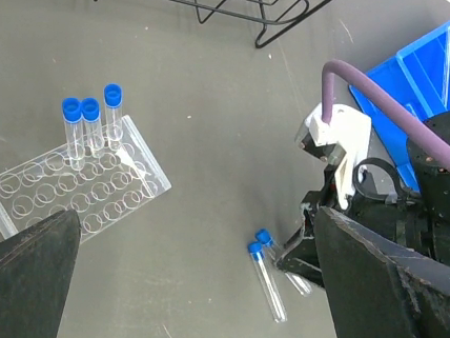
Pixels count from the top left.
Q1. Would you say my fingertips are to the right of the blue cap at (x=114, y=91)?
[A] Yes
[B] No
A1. [A] Yes

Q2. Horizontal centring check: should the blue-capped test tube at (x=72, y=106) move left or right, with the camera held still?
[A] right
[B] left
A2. [A] right

